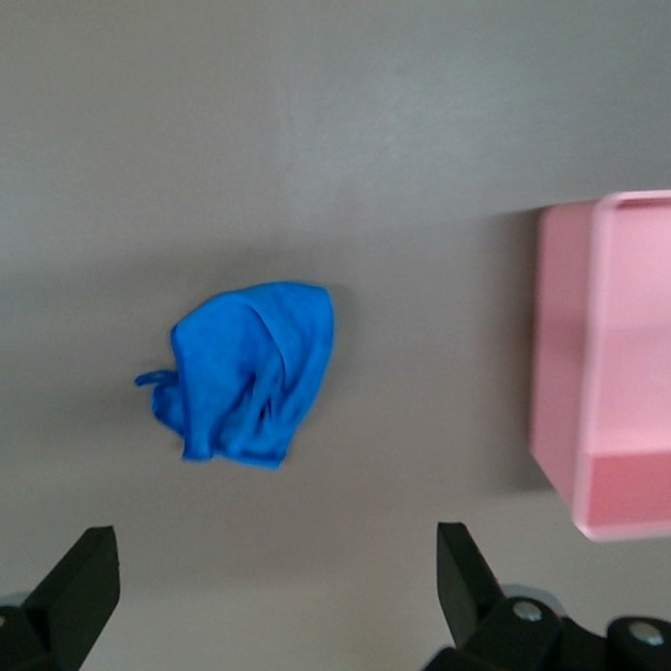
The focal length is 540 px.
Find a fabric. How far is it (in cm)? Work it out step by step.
Position in the image: (252, 350)
Edges: (224, 456), (242, 290)
Size in the image = √((242 - 224)² + (456 - 290)²) = 167 px
True size ≈ 13.4 cm
Distance from the camera = focal length × true size / size in the image = 540 × 13.4 / 167 = 43.3 cm
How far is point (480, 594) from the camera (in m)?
0.114
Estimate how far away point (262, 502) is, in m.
0.476
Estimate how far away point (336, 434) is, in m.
0.461
